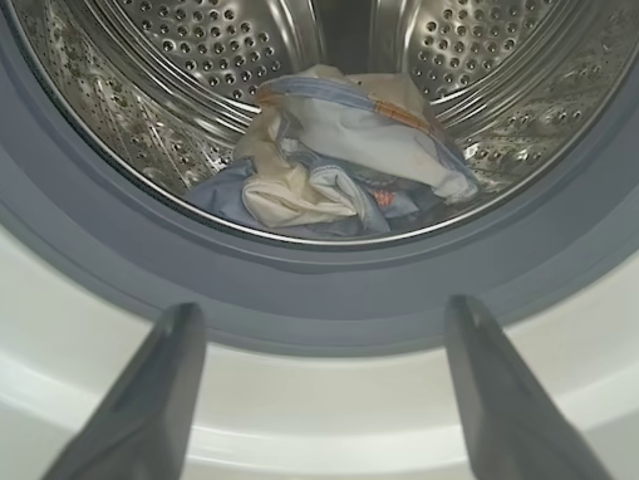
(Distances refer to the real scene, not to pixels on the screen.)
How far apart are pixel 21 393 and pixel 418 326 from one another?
19.6 centimetres

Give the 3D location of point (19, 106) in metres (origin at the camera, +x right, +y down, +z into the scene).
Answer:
(-0.121, -0.054, 0.251)

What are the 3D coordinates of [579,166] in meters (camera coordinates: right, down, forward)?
(0.119, -0.033, 0.277)

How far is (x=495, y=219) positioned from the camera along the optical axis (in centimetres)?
31.3

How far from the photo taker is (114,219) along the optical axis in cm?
28.9

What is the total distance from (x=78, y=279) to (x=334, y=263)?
12.9 cm

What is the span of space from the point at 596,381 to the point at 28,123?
11.58 inches

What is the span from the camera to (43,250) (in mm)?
264

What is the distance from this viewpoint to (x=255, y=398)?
1.092ft

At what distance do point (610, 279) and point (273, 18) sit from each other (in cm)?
36.8

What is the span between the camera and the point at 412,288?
0.309 m

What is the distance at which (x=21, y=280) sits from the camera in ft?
0.900

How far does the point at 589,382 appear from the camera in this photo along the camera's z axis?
316mm

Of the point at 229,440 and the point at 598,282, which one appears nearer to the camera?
the point at 598,282

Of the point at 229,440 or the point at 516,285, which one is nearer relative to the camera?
the point at 516,285

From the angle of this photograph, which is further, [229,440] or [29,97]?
[229,440]

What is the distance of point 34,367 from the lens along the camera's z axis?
309 millimetres

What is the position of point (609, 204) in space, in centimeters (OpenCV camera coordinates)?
(12.3, -1.5, 25.5)

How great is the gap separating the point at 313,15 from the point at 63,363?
0.359m

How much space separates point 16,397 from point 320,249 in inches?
6.70

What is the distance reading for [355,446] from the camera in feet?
1.148
